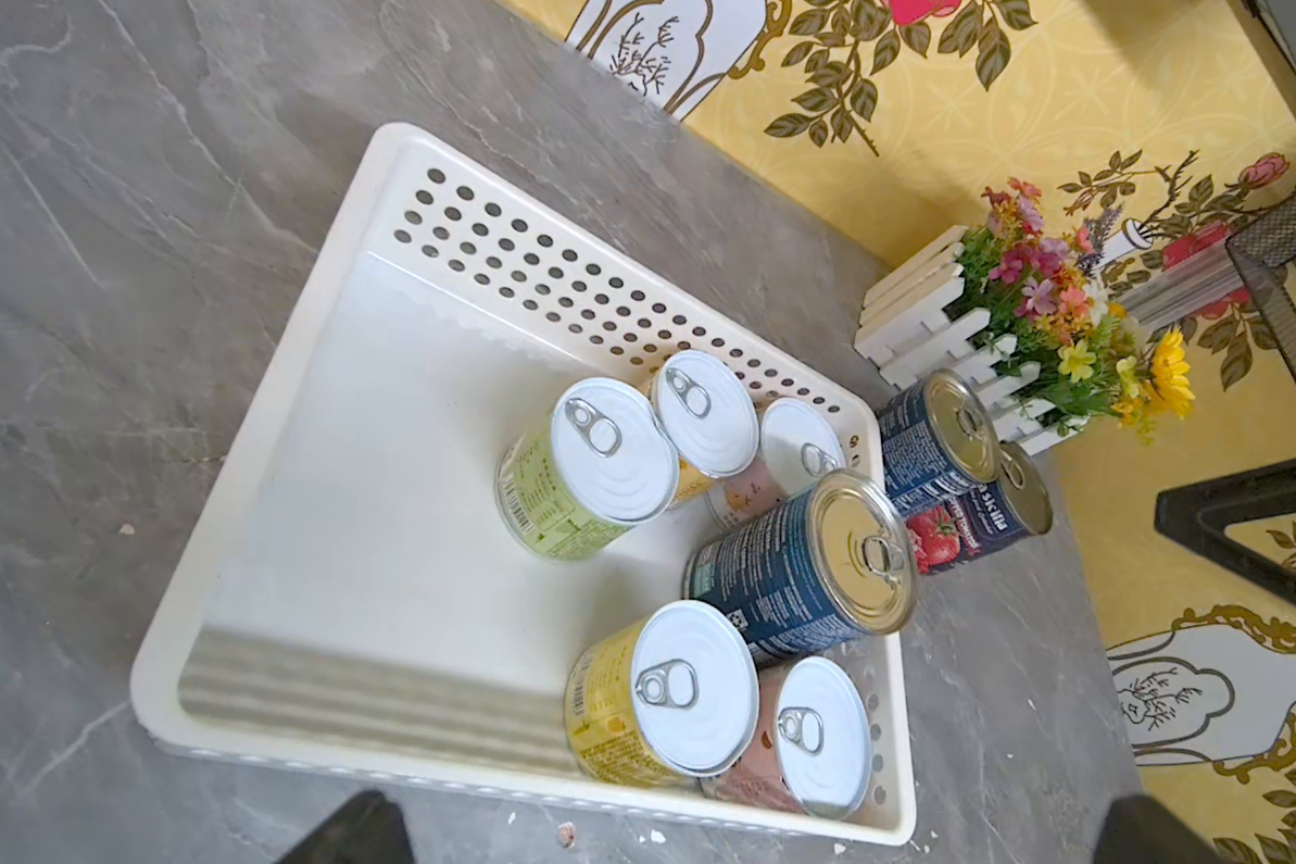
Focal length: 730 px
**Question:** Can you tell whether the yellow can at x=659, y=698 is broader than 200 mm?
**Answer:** No.

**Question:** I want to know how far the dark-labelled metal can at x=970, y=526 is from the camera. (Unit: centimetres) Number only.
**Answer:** 56.3

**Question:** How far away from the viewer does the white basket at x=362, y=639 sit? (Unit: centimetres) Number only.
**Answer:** 31.6

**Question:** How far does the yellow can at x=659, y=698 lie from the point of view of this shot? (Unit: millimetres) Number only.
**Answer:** 333

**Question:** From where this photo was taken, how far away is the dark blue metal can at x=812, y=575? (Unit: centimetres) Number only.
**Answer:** 36.7

